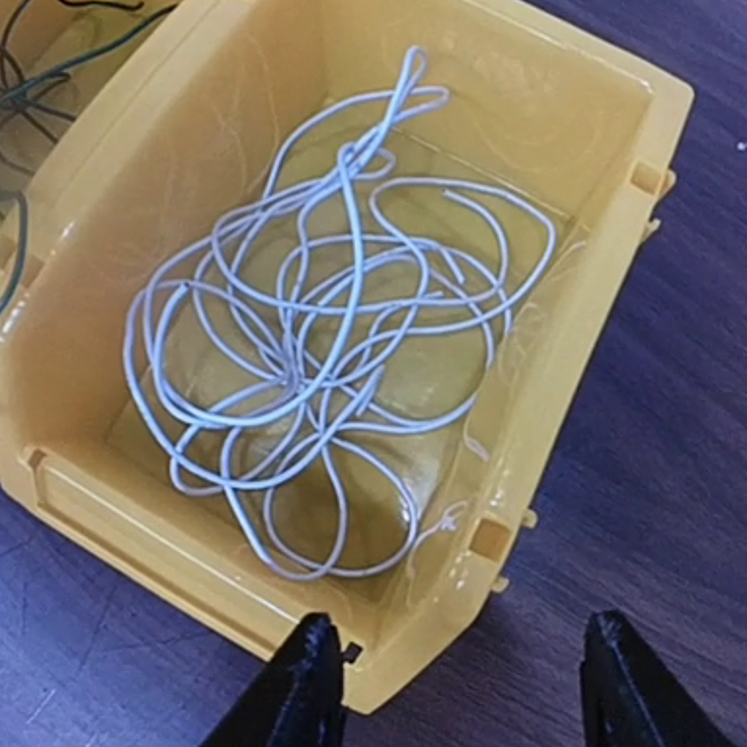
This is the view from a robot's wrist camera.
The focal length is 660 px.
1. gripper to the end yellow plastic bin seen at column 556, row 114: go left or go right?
right
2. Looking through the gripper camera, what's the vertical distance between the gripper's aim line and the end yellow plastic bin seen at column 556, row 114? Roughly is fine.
6 cm up
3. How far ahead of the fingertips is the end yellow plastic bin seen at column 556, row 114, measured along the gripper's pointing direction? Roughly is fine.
approx. 12 cm
